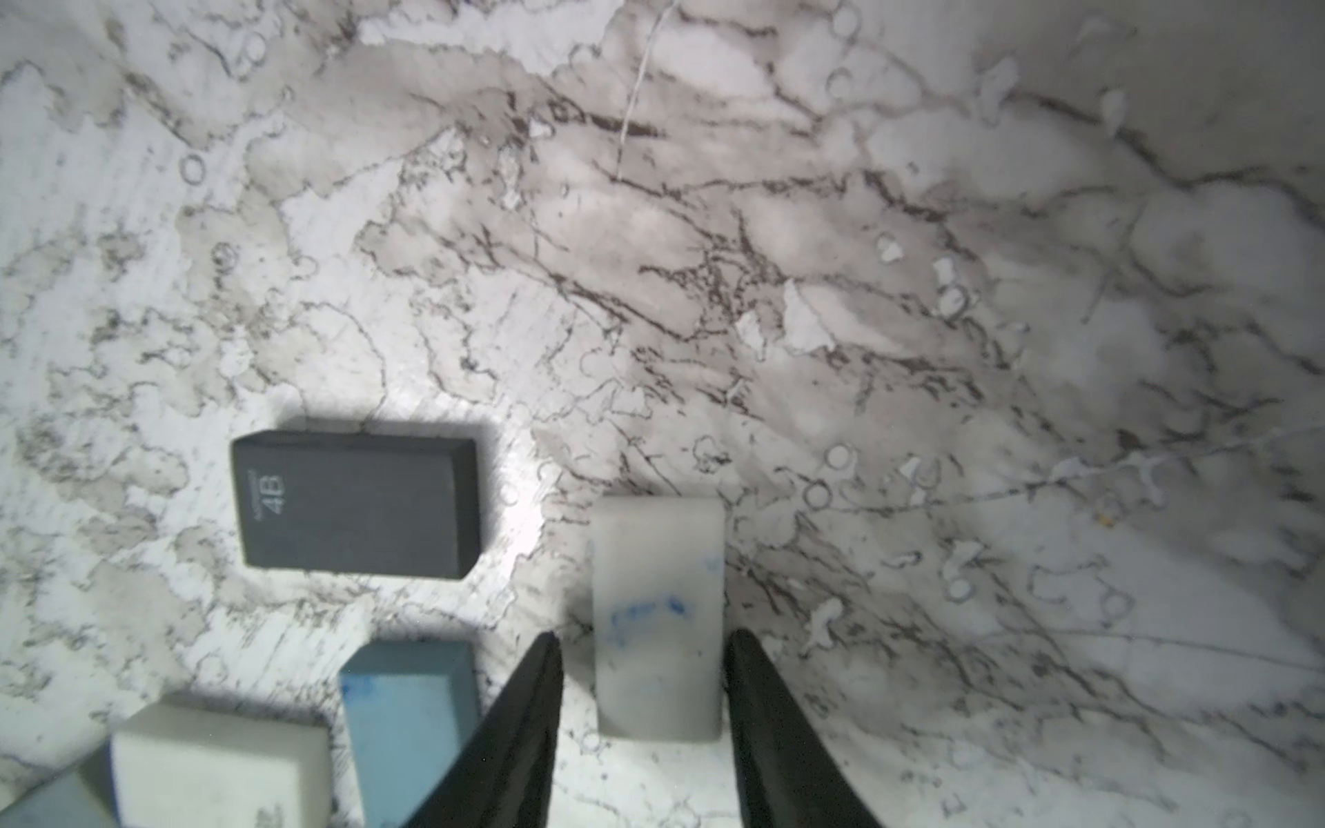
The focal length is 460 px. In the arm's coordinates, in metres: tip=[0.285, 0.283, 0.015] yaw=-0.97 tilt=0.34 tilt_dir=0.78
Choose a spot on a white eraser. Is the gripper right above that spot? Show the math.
White eraser: at (656, 559)
Where the gripper would land: (648, 666)
Error right in the picture: about 0.002 m
Error up in the picture: about 0.024 m
Picture right, in the arm's axes = (cos(yaw), sin(yaw)) = (cos(-0.97), sin(-0.97)) = (0.565, -0.825)
Picture up, in the arm's axes = (-sin(yaw), cos(yaw)) = (0.825, 0.565)
Move = error right * picture right + error up * picture up = 0.002 * (0.565, -0.825) + 0.024 * (0.825, 0.565) = (0.021, 0.012) m
New position = tip + move = (0.285, 0.283) + (0.021, 0.012) = (0.306, 0.295) m
Distance to move = sqrt(0.021^2 + 0.012^2) = 0.024 m
Lined up (within 0.02 m)? 0.024 >= 0.02, so no
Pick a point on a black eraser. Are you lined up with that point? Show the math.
Black eraser: at (355, 504)
Where the gripper would land: (648, 666)
Error right in the picture: about -0.057 m
Error up in the picture: about 0.032 m
Picture right, in the arm's axes = (cos(yaw), sin(yaw)) = (cos(-0.97), sin(-0.97)) = (0.565, -0.825)
Picture up, in the arm's axes = (-sin(yaw), cos(yaw)) = (0.825, 0.565)
Move = error right * picture right + error up * picture up = -0.057 * (0.565, -0.825) + 0.032 * (0.825, 0.565) = (-0.006, 0.065) m
New position = tip + move = (0.285, 0.283) + (-0.006, 0.065) = (0.279, 0.348) m
Distance to move = sqrt((-0.006)^2 + 0.065^2) = 0.065 m
Lined up (within 0.02 m)? 0.065 >= 0.02, so no
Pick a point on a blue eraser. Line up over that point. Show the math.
Blue eraser: at (408, 709)
Where the gripper would land: (648, 666)
Error right in the picture: about -0.050 m
Error up in the picture: about -0.009 m
Picture right, in the arm's axes = (cos(yaw), sin(yaw)) = (cos(-0.97), sin(-0.97)) = (0.565, -0.825)
Picture up, in the arm's axes = (-sin(yaw), cos(yaw)) = (0.825, 0.565)
Move = error right * picture right + error up * picture up = -0.050 * (0.565, -0.825) + (-0.009) * (0.825, 0.565) = (-0.036, 0.036) m
New position = tip + move = (0.285, 0.283) + (-0.036, 0.036) = (0.249, 0.319) m
Distance to move = sqrt((-0.036)^2 + 0.036^2) = 0.051 m
Lined up already (within 0.02 m)? 0.051 >= 0.02, so no
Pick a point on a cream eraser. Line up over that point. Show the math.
Cream eraser: at (214, 768)
Where the gripper would land: (648, 666)
Error right in the picture: about -0.096 m
Error up in the picture: about -0.027 m
Picture right, in the arm's axes = (cos(yaw), sin(yaw)) = (cos(-0.97), sin(-0.97)) = (0.565, -0.825)
Picture up, in the arm's axes = (-sin(yaw), cos(yaw)) = (0.825, 0.565)
Move = error right * picture right + error up * picture up = -0.096 * (0.565, -0.825) + (-0.027) * (0.825, 0.565) = (-0.077, 0.064) m
New position = tip + move = (0.285, 0.283) + (-0.077, 0.064) = (0.208, 0.347) m
Distance to move = sqrt((-0.077)^2 + 0.064^2) = 0.100 m
Lined up already (within 0.02 m)? 0.100 >= 0.02, so no
